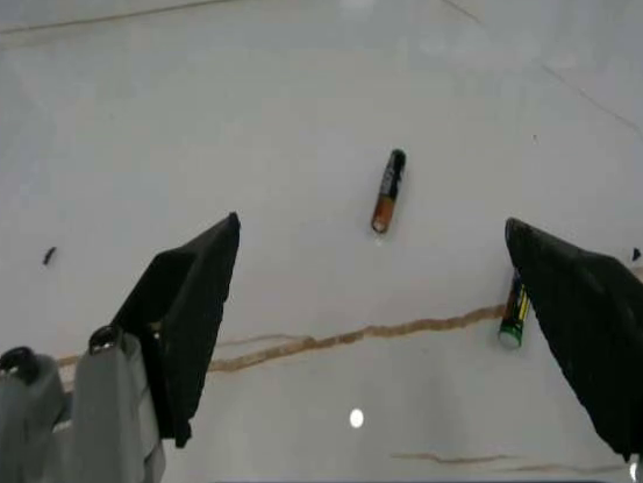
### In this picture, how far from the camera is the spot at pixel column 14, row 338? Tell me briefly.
22.9 centimetres, roughly.

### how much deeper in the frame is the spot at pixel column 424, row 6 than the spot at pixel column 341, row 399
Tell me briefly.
I'd say 14.1 centimetres.

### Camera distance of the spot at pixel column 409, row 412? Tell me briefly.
Roughly 16.7 centimetres.

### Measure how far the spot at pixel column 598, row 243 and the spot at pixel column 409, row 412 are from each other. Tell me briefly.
That's roughly 11.8 centimetres.

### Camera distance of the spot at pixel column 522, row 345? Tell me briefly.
About 17.1 centimetres from the camera.

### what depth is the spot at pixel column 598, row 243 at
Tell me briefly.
18.7 centimetres.

